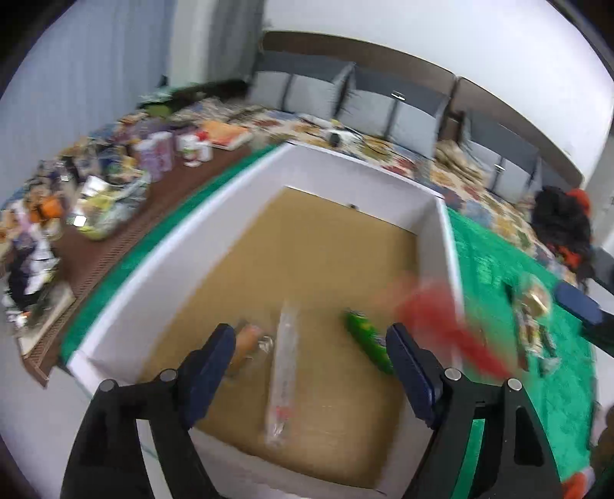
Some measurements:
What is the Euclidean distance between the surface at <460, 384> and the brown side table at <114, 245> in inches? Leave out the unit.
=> 23.5
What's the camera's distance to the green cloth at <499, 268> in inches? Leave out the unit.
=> 17.5
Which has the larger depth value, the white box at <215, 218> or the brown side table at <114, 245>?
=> brown side table
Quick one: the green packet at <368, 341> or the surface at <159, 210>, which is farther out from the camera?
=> surface at <159, 210>
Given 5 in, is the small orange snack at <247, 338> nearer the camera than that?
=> No.
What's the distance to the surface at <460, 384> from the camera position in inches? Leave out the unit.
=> 2.4
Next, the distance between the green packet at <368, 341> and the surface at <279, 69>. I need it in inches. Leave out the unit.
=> 57.6
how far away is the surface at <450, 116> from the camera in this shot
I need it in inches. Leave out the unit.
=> 39.9
